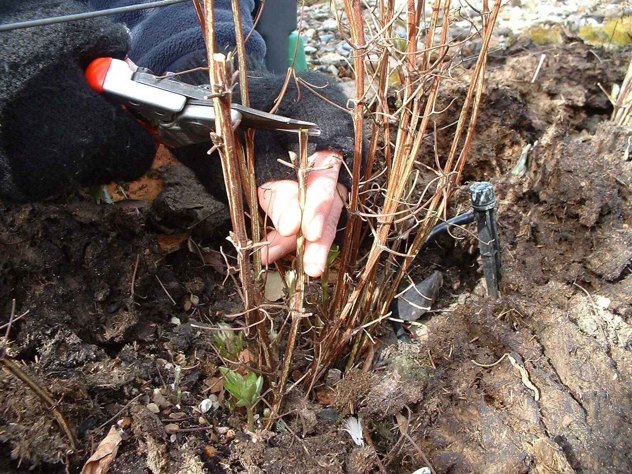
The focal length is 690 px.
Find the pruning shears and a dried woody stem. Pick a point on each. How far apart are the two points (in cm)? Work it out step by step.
Pruning shears: pixel (176, 105), depth ≈ 40.5 cm
Dried woody stem: pixel (301, 274), depth ≈ 40.6 cm
Difference in the image plane ≈ 12.5 cm
Depth difference = 40.6 - 40.5 = 0.1 cm
Total distance = √(difference in the image plane² + depth difference²) = √(12.5² + 0.1²) = 12.5 cm
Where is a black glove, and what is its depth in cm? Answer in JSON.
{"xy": [278, 140], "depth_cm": 46.8}
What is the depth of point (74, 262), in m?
0.471
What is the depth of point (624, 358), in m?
0.432
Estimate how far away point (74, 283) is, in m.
0.467
